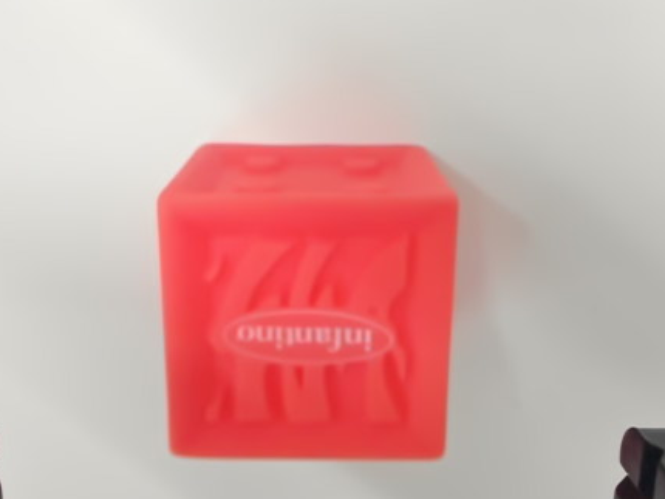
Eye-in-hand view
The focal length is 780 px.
Out of point <65, 470> and point <200, 221>, closest to the camera is point <200, 221>.
The picture puts point <328, 71> at a depth of 19 centimeters.
The segment joining point <200, 221> and point <65, 470> has a length of 11 centimeters.
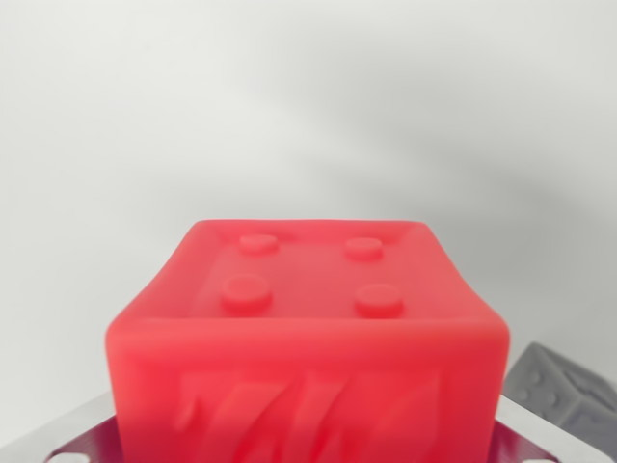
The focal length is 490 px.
Out of point <232, 354> and point <89, 181>, closest to the camera is point <232, 354>.
The picture puts point <205, 306> at a depth of 7 centimeters.
The segment joining point <89, 181> and point <232, 354> has a length of 22 centimeters.
